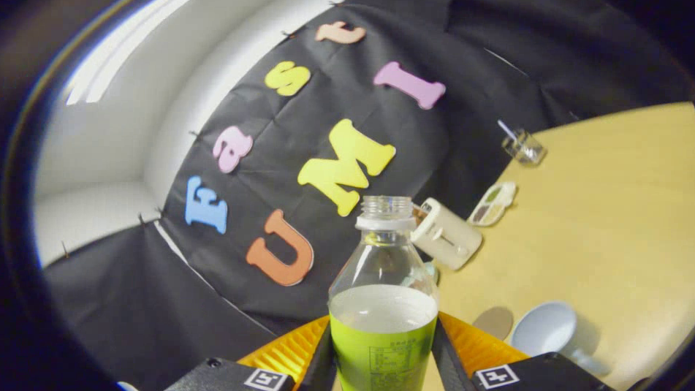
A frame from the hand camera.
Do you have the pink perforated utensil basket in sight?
no
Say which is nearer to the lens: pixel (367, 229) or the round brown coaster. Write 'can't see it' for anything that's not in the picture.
pixel (367, 229)
